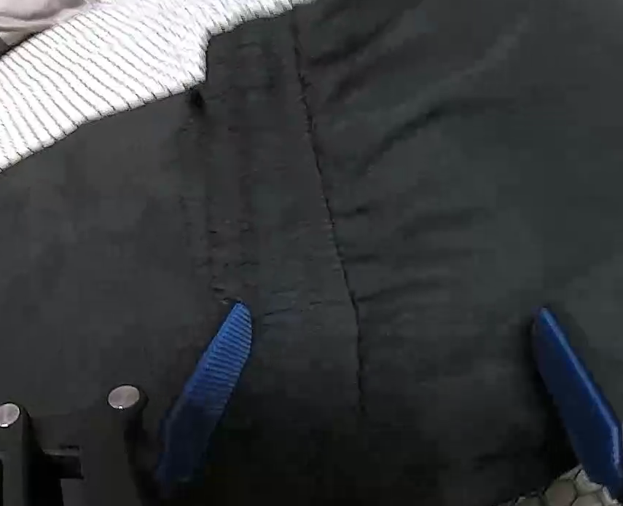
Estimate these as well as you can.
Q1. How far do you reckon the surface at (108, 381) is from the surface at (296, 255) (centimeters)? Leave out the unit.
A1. 8.2

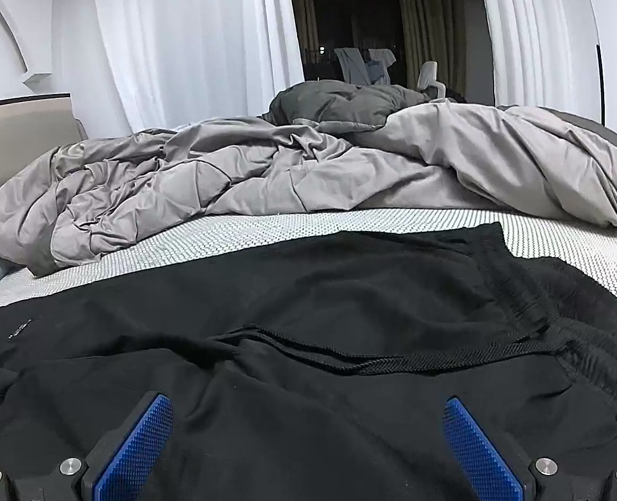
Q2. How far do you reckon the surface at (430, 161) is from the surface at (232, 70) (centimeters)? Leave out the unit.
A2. 129.9

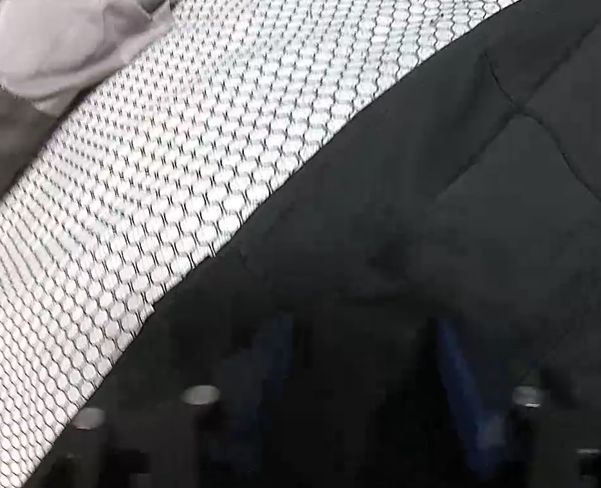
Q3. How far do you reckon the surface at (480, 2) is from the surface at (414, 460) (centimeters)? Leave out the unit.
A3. 22.2

